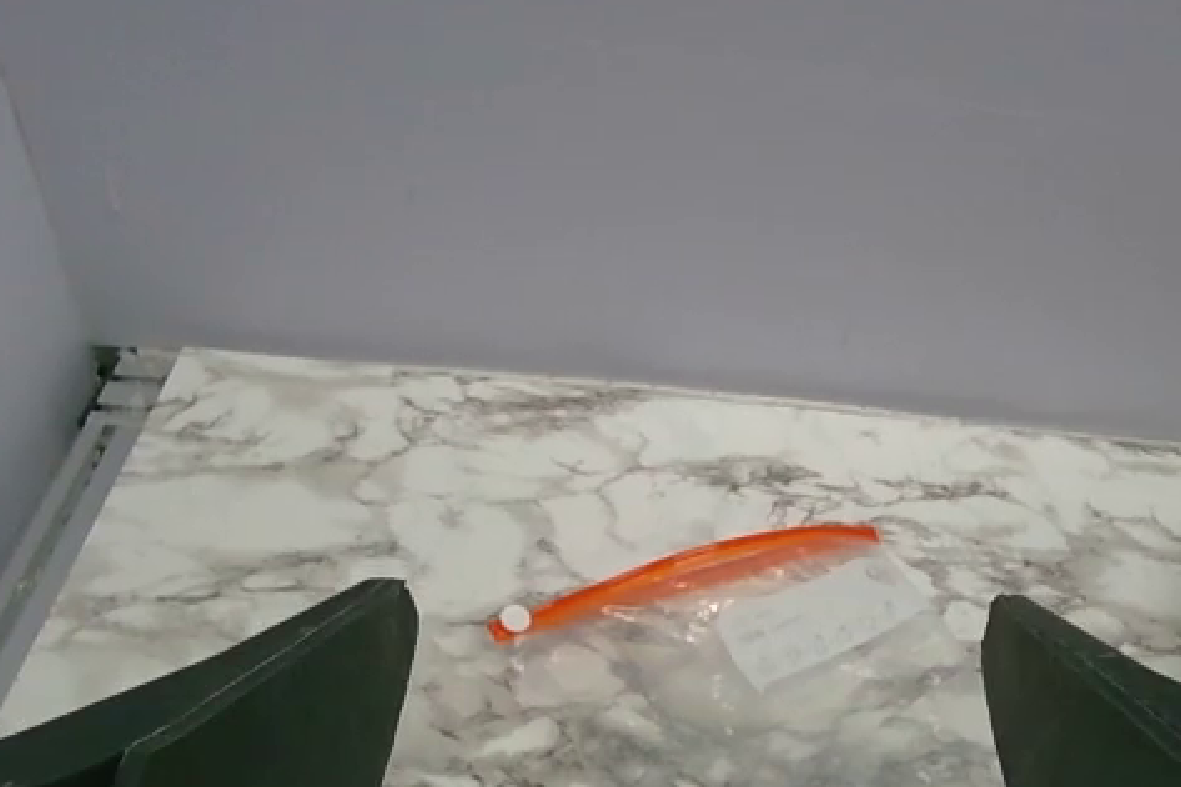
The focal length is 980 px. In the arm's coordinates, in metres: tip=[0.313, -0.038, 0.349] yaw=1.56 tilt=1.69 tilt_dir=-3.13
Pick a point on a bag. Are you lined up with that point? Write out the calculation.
Bag: pixel (770, 708)
Spot straight below the gripper: below the picture
Error right in the picture ~ 0.096 m
Error up in the picture ~ 0.221 m
Picture right, in the arm's axes = (cos(yaw), sin(yaw)) = (cos(1.56), sin(1.56)) = (0.011, 1.000)
Picture up, in the arm's axes = (-sin(yaw), cos(yaw)) = (-1.000, 0.011)
Move = error right * picture right + error up * picture up = 0.096 * (0.011, 1.000) + 0.221 * (-1.000, 0.011) = (-0.220, 0.098) m
Goal = tip + move = (0.313, -0.038) + (-0.220, 0.098) = (0.093, 0.060) m
Length of the move = sqrt((-0.220)**2 + 0.098**2) = 0.241 m
Lined up (within 0.02 m)? 0.241 >= 0.02, so no
